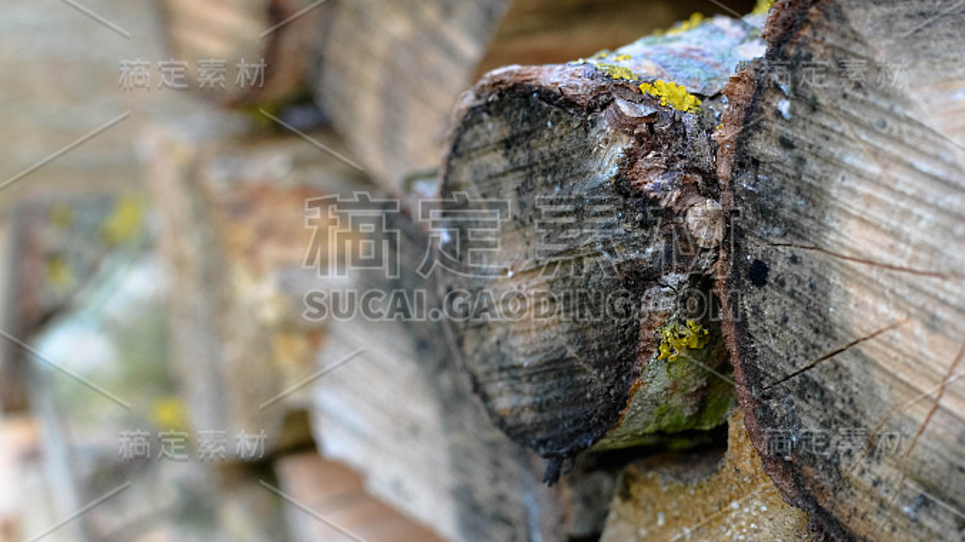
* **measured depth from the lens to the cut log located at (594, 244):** 293 millimetres
